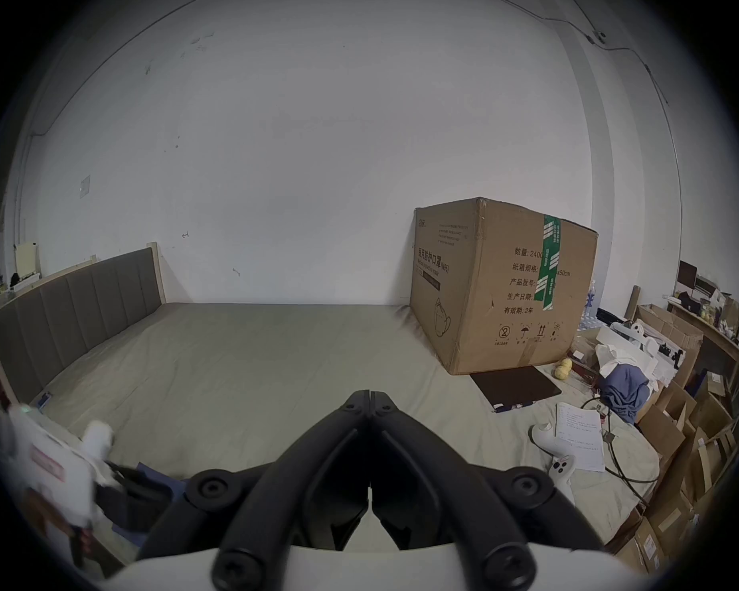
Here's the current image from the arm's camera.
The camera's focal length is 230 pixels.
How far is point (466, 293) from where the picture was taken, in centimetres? 55.5 cm
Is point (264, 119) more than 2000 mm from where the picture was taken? no
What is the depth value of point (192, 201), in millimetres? 920 mm
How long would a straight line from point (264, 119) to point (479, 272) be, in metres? 1.191 m
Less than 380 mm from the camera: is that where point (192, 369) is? no
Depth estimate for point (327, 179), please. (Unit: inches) 38.4 in
